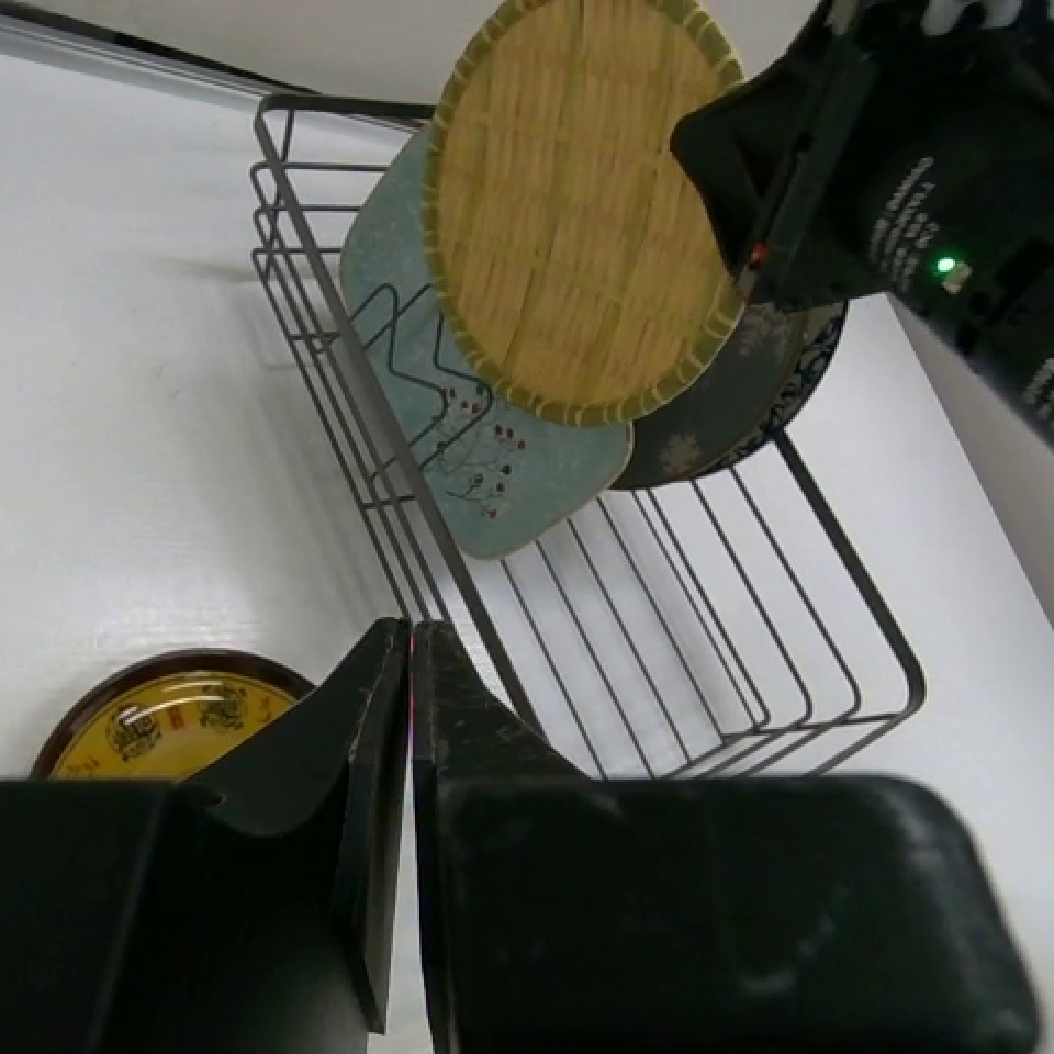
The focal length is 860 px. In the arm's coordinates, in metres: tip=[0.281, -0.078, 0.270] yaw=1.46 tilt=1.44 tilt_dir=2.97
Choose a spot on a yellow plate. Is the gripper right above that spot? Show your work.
Yellow plate: pixel (181, 708)
Going straight down, the gripper lands at: (156, 873)
Error right in the image: about -0.002 m
Error up in the image: about 0.068 m
Image right, in the arm's axes = (cos(yaw), sin(yaw)) = (cos(1.46), sin(1.46)) = (0.111, 0.994)
Image up, in the arm's axes = (-sin(yaw), cos(yaw)) = (-0.994, 0.111)
Move = error right * image right + error up * image up = -0.002 * (0.111, 0.994) + 0.068 * (-0.994, 0.111) = (-0.068, 0.006) m
Target = tip + move = (0.281, -0.078) + (-0.068, 0.006) = (0.213, -0.072) m
Length of the move = sqrt((-0.068)^2 + 0.006^2) = 0.068 m
Lined up (within 0.02 m)? 0.068 >= 0.02, so no
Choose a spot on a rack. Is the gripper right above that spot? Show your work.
Rack: pixel (697, 626)
Going straight down, the gripper lands at: (156, 873)
Error right in the image: about 0.311 m
Error up in the image: about 0.170 m
Image right, in the arm's axes = (cos(yaw), sin(yaw)) = (cos(1.46), sin(1.46)) = (0.111, 0.994)
Image up, in the arm's axes = (-sin(yaw), cos(yaw)) = (-0.994, 0.111)
Move = error right * image right + error up * image up = 0.311 * (0.111, 0.994) + 0.170 * (-0.994, 0.111) = (-0.134, 0.328) m
Target = tip + move = (0.281, -0.078) + (-0.134, 0.328) = (0.147, 0.250) m
Length of the move = sqrt((-0.134)^2 + 0.328^2) = 0.354 m
Lined up (within 0.02 m)? 0.354 >= 0.02, so no
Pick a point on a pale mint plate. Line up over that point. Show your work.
Pale mint plate: pixel (508, 473)
Going straight down, the gripper lands at: (156, 873)
Error right in the image: about 0.128 m
Error up in the image: about 0.185 m
Image right, in the arm's axes = (cos(yaw), sin(yaw)) = (cos(1.46), sin(1.46)) = (0.111, 0.994)
Image up, in the arm's axes = (-sin(yaw), cos(yaw)) = (-0.994, 0.111)
Move = error right * image right + error up * image up = 0.128 * (0.111, 0.994) + 0.185 * (-0.994, 0.111) = (-0.170, 0.148) m
Target = tip + move = (0.281, -0.078) + (-0.170, 0.148) = (0.111, 0.070) m
Length of the move = sqrt((-0.170)^2 + 0.148^2) = 0.225 m
Lined up already (within 0.02 m)? 0.225 >= 0.02, so no
